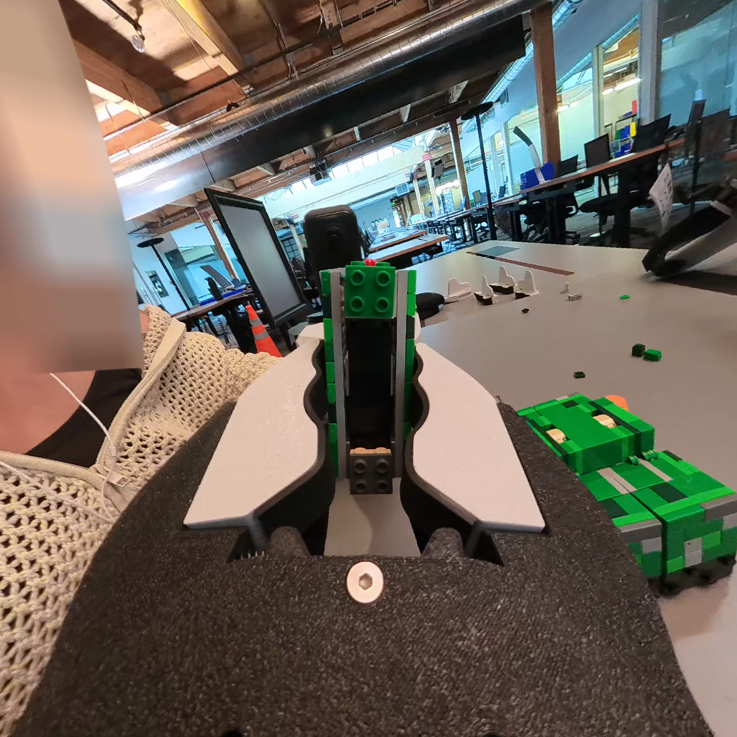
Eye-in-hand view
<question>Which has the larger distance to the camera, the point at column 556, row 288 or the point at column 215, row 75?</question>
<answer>The point at column 215, row 75, by depth.</answer>
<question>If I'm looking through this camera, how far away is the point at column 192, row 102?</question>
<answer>It's 13.5 ft away.</answer>
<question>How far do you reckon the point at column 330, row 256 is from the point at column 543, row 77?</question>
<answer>It's about 18.4 ft.</answer>
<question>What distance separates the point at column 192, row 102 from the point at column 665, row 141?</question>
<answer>I'd say 17.5 ft.</answer>
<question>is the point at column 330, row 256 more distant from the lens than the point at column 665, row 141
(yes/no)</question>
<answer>No</answer>
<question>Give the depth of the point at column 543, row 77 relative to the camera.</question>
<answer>Roughly 12.9 ft.</answer>
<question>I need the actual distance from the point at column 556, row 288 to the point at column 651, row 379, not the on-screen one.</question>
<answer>Close to 1.1 ft.</answer>
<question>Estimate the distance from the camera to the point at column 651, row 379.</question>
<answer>Approximately 0.9 ft.</answer>
